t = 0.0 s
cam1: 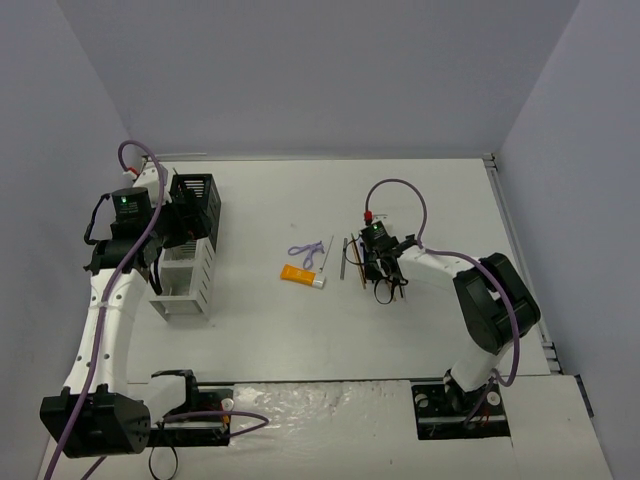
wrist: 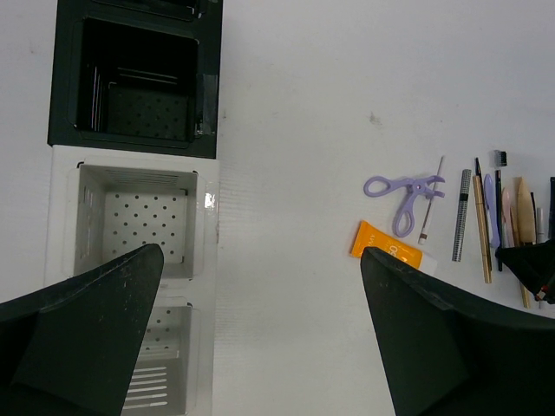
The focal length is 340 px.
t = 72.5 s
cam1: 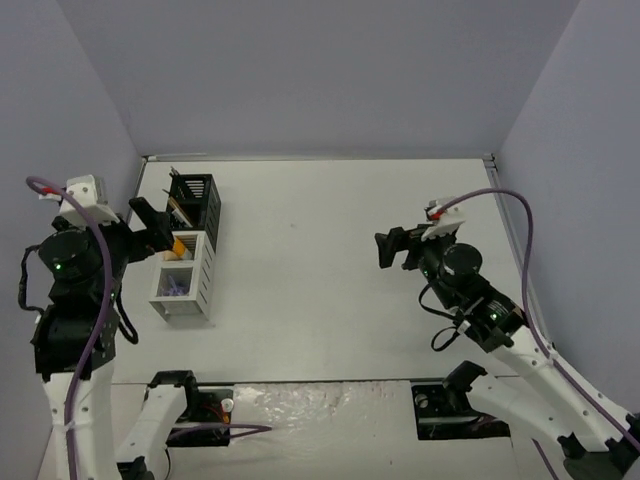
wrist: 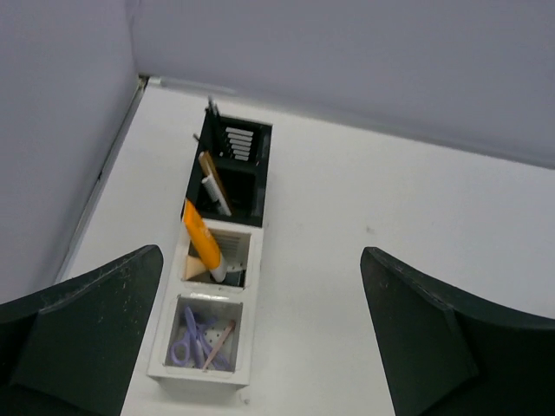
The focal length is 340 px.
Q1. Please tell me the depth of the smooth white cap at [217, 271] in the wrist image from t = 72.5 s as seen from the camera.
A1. approximately 43.1 centimeters

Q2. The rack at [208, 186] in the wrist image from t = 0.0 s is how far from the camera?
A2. approximately 23.8 centimeters

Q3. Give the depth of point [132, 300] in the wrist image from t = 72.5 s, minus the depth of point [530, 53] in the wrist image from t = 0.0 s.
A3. -39.9 centimeters

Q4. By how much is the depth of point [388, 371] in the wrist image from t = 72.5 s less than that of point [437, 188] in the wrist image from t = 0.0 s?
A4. 33.8 centimeters

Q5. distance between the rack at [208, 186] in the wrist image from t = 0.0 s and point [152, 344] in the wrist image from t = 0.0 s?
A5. approximately 17.8 centimeters

